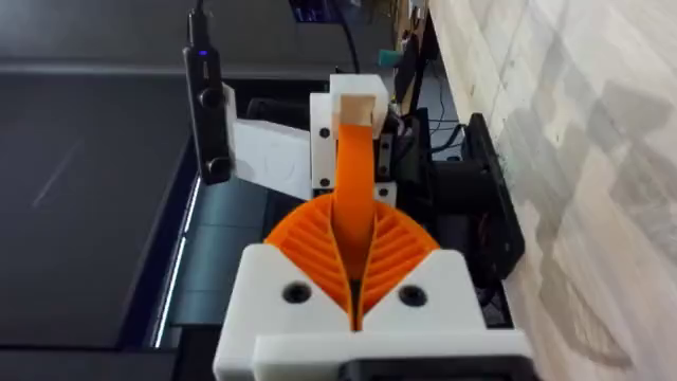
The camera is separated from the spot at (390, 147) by 0.30 metres.
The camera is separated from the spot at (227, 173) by 0.35 metres.
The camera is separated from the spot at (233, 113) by 0.33 metres.
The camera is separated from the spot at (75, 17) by 2.20 metres.
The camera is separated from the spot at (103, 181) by 2.22 metres.
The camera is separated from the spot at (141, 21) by 2.17 metres.
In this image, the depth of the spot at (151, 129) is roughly 2.36 metres.
